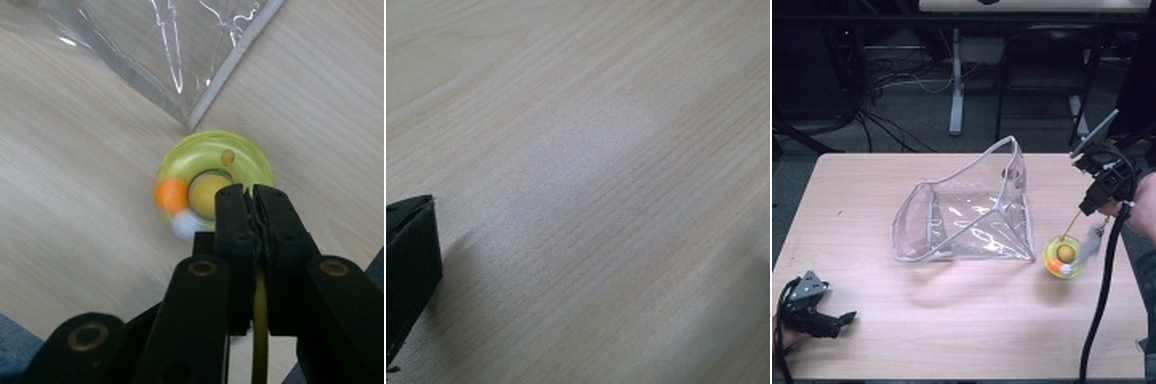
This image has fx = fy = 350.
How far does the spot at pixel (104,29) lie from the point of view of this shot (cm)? 32.3
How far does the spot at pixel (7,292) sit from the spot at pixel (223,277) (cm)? 33.4
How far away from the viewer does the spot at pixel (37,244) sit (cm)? 33.7
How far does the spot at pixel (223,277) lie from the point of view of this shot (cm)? 7.1
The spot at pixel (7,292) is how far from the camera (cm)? 34.1
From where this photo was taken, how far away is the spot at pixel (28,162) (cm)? 33.3
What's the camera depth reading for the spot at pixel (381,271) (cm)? 99.8
